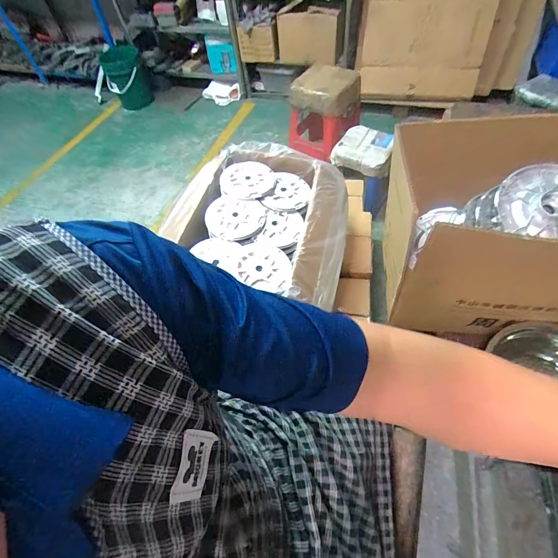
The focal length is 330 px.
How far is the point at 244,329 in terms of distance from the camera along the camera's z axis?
0.23m

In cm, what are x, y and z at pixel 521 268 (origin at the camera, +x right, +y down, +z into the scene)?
(35.0, -1.5, 47.4)

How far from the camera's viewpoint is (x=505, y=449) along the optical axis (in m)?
0.26

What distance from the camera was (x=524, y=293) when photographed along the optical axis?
0.53 metres

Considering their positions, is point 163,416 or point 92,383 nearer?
point 92,383

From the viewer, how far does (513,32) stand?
181.9 cm

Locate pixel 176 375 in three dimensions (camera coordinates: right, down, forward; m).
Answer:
(-0.062, 0.058, 0.199)

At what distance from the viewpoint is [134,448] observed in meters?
0.18

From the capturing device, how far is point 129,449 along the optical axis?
18.0cm

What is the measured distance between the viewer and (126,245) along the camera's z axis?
206 mm

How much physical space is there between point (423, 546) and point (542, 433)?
381mm

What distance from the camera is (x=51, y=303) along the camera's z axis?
0.17m

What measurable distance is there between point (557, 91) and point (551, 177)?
1.53m

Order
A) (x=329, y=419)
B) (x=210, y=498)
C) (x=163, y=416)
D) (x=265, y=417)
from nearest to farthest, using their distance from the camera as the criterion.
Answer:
(x=163, y=416) → (x=210, y=498) → (x=265, y=417) → (x=329, y=419)

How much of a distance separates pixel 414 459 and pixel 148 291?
859 mm

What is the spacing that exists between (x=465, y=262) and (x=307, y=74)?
1416 millimetres

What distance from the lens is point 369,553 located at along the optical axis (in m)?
0.53

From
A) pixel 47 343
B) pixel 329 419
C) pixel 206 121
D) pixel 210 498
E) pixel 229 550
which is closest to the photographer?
pixel 47 343

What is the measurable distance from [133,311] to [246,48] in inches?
102.88

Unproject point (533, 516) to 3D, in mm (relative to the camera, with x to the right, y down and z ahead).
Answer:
(351, 328, 452)

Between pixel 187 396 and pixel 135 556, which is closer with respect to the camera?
pixel 135 556

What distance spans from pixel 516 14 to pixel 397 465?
2.29 m

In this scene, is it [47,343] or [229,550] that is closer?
[47,343]
